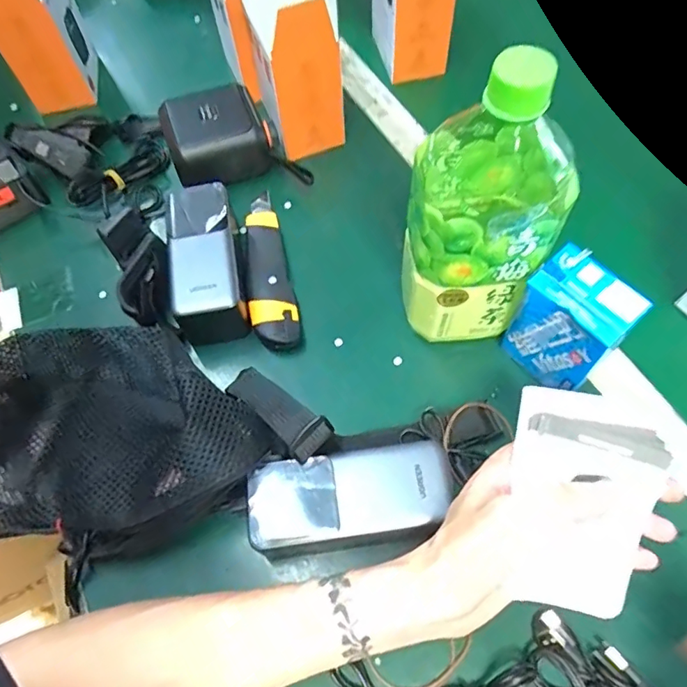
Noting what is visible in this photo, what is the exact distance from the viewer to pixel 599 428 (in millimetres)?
281

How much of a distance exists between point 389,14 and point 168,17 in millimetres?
294

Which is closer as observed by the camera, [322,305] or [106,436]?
[106,436]

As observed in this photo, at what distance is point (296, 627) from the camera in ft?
0.93

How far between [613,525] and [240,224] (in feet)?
1.22

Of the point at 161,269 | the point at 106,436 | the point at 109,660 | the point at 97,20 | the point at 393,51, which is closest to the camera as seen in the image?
the point at 109,660

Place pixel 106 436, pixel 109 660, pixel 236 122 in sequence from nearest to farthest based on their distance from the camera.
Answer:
pixel 109 660, pixel 106 436, pixel 236 122

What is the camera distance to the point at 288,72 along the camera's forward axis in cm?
43.0

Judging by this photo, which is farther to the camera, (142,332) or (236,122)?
(236,122)

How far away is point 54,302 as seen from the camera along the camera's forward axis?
0.46m

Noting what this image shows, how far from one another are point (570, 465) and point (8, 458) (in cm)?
36.4

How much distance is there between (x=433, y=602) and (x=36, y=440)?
0.28 metres

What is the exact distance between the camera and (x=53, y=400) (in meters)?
0.36

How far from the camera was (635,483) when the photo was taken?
0.919 ft

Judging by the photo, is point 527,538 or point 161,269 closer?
point 527,538

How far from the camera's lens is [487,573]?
10.87 inches

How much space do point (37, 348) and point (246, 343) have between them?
0.15m

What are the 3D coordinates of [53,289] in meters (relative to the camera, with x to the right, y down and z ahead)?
(-0.258, -0.048, 0.463)

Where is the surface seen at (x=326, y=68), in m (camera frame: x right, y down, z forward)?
(-0.015, -0.236, 0.446)

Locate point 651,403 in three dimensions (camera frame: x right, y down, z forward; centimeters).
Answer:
(22.3, 4.3, 37.7)

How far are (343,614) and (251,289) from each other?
0.837ft

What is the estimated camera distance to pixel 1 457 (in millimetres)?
360

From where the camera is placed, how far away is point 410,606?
280 mm
